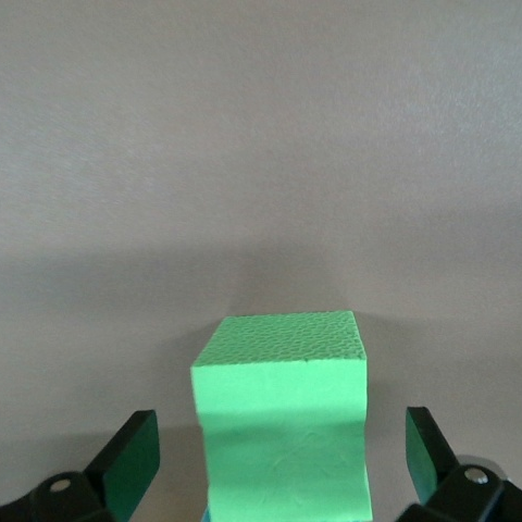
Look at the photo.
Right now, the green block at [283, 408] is 0.032 m from the gripper tips.
